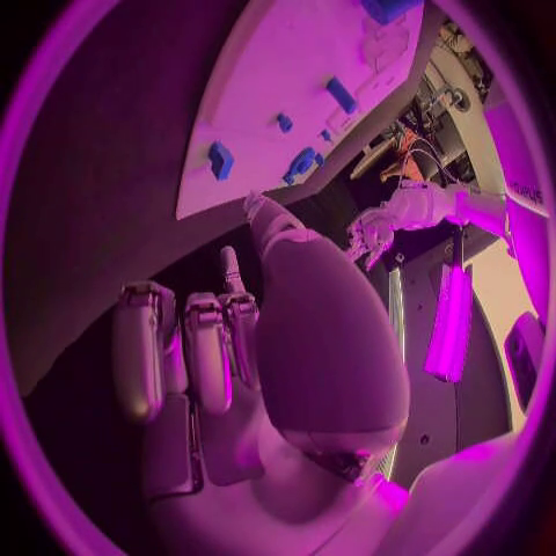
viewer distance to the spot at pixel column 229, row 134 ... 5.1 in.
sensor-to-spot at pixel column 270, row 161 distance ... 8.9 in.
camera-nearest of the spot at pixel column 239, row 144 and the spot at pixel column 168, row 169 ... The spot at pixel column 168, row 169.
